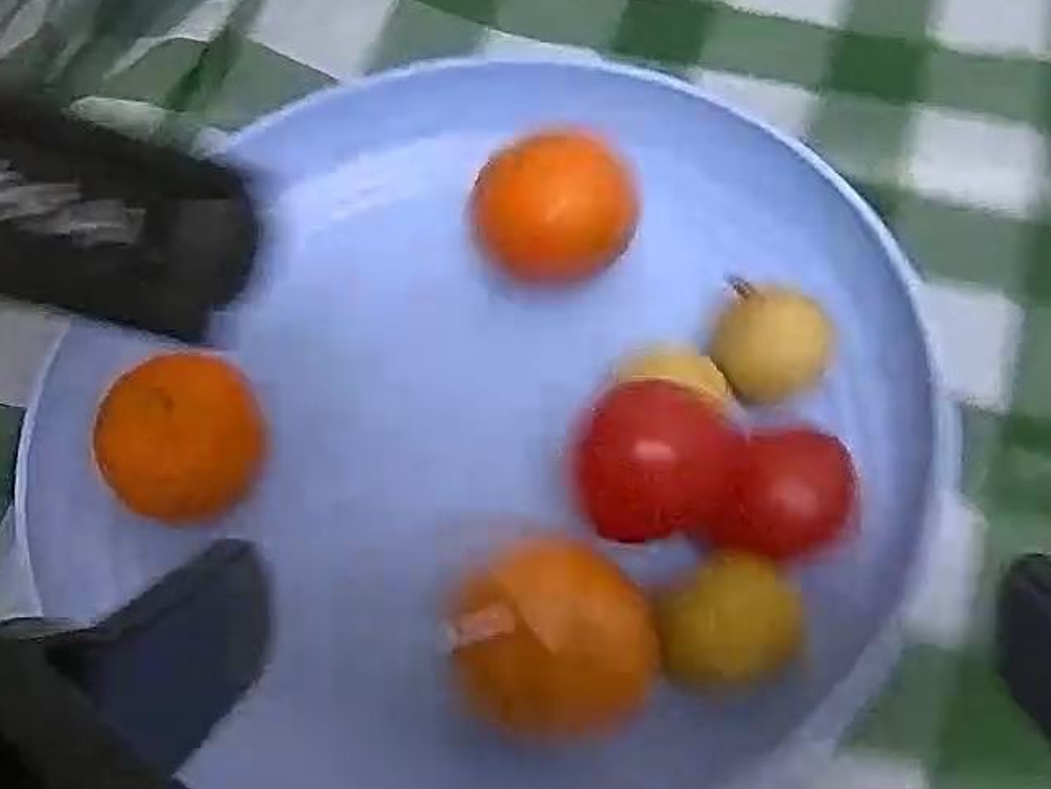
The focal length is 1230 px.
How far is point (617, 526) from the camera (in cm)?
22.7
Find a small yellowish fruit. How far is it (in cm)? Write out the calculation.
Pixel: (776, 340)
Edge pixels: (718, 319), (823, 372)
Size in the image = √((823 − 718)² + (372 − 319)²) = 118 px
Real size ≈ 2.4 cm
Distance from the camera = focal length × real size ÷ size in the image = 1230 × 2.4 ÷ 118 = 25.0 cm
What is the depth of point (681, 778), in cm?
20.2
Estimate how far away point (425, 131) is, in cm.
29.9
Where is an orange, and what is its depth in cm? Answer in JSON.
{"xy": [177, 430], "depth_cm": 23.8}
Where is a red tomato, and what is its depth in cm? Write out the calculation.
Pixel: (658, 451)
Edge pixels: (573, 461), (733, 461)
Size in the image = 733 − 573 = 160 px
Real size ≈ 3.0 cm
Distance from the camera = focal length × real size ÷ size in the image = 1230 × 3.0 ÷ 160 = 23.1 cm
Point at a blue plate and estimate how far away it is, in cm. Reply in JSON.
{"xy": [421, 392], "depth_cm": 26.6}
